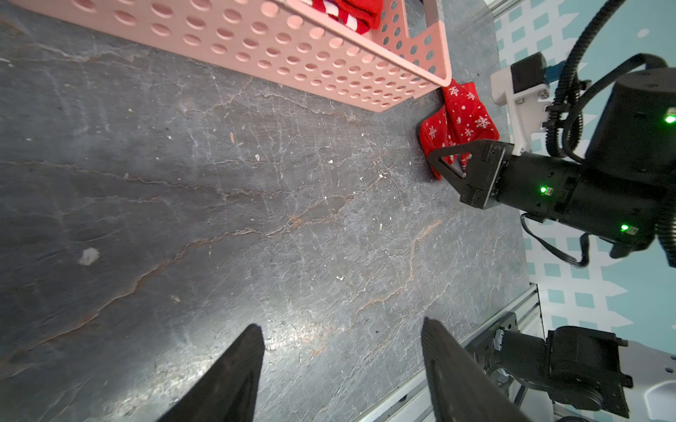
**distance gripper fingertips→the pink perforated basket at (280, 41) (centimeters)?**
16.1 cm.

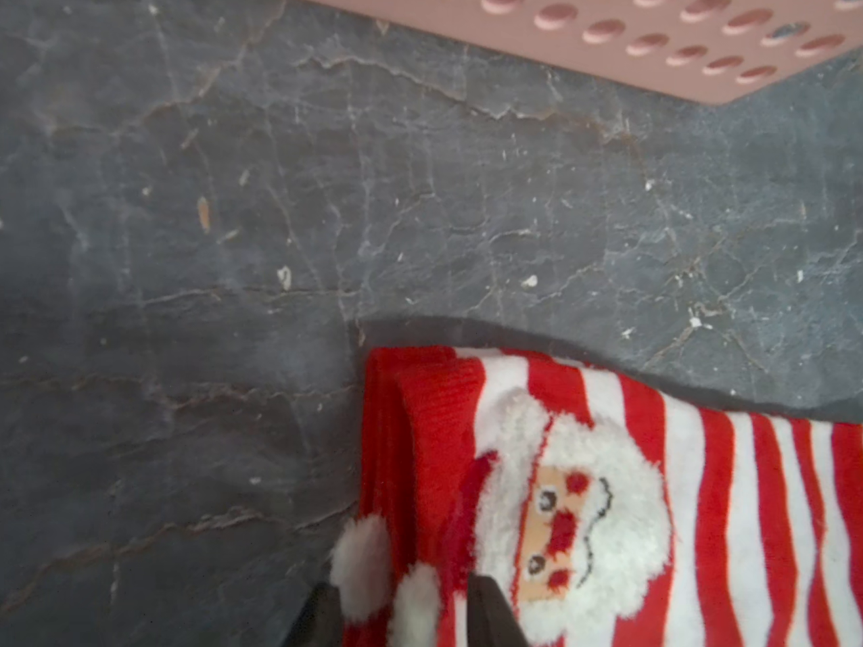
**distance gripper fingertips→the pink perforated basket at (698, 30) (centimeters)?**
14.8 cm.

